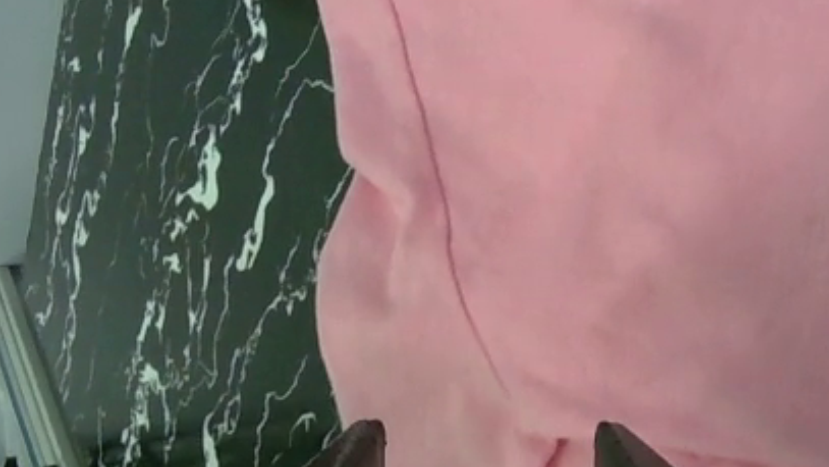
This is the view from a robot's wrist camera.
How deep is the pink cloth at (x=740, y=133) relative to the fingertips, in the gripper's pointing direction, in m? The pink cloth at (x=740, y=133) is 0.063 m ahead.
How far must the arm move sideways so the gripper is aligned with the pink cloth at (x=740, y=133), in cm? About 5.5 cm to the right.
